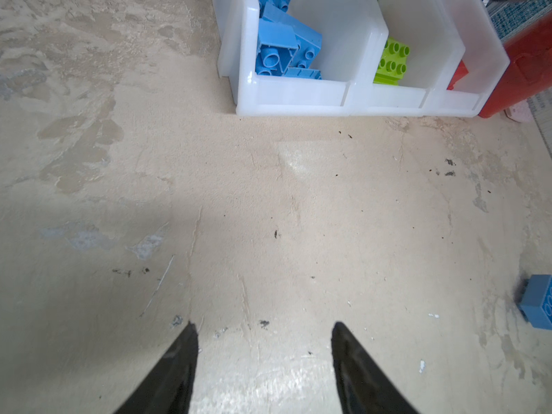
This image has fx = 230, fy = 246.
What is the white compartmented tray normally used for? Sorting and storing small items.
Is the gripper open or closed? The gripper is open, with a clear gap between its two fingers.
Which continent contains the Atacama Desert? South America.
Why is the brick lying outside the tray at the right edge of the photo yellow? It is blue, not yellow.
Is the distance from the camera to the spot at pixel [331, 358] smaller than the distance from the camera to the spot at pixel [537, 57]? Yep
